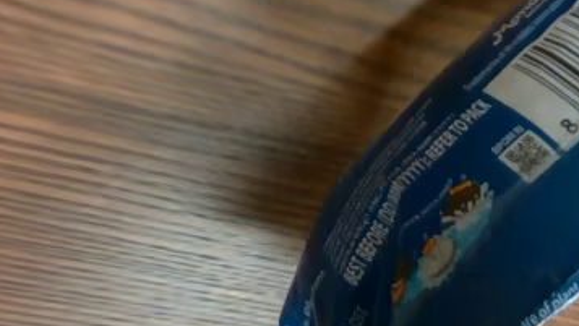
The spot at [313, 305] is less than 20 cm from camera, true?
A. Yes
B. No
A.

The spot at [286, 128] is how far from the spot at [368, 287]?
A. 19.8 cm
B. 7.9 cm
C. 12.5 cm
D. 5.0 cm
B.

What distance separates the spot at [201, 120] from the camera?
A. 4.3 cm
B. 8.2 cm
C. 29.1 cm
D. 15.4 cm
D.

